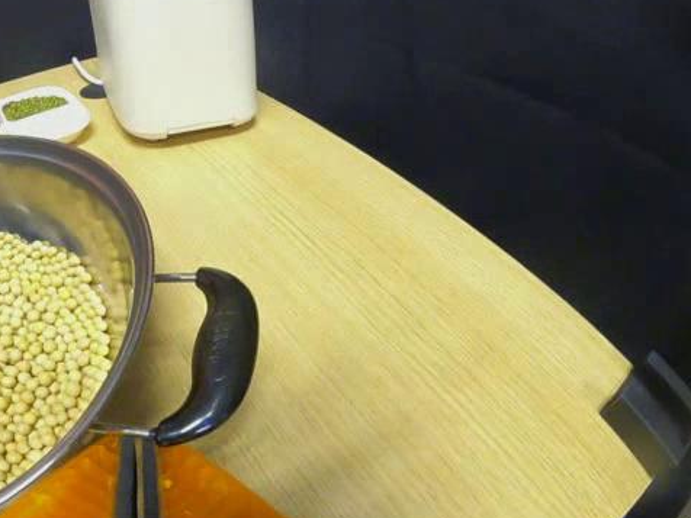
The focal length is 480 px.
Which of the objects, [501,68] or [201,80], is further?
[501,68]

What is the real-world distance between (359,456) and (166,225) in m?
0.200

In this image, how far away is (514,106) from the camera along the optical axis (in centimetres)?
66.2

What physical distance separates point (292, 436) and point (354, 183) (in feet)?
0.718

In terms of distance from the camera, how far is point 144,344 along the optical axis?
21.5cm

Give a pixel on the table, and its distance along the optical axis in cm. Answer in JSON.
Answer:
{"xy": [410, 356], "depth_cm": 24.0}

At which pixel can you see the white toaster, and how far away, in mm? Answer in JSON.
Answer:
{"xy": [173, 47], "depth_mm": 298}

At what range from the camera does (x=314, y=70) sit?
0.789 metres

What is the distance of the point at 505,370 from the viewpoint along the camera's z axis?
0.242m

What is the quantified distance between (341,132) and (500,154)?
0.296 metres

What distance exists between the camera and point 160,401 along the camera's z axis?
7.63 inches

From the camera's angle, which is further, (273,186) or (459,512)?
(273,186)

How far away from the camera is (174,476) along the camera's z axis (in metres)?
0.108

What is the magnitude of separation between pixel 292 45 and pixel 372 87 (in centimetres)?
16.3

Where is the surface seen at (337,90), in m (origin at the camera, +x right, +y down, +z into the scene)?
(0.006, -0.334, 0.795)

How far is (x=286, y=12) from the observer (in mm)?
701

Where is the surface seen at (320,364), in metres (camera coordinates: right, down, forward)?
(-0.010, 0.058, 0.226)

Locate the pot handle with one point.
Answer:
(212, 356)

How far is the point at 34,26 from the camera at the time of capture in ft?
1.591

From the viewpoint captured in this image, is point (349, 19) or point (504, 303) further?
point (349, 19)
